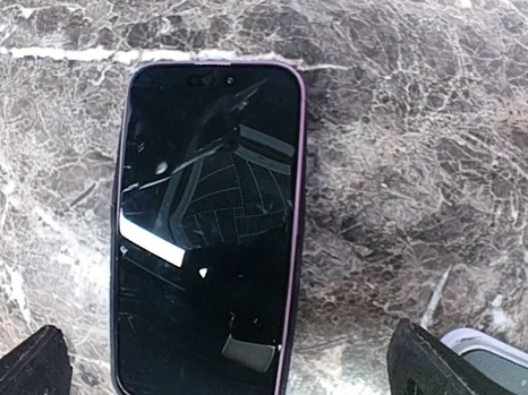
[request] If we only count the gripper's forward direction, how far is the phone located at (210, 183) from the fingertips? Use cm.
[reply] ~6.3 centimeters
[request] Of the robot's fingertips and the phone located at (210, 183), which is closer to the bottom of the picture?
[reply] the robot's fingertips
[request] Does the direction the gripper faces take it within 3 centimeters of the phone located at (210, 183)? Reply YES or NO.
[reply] YES
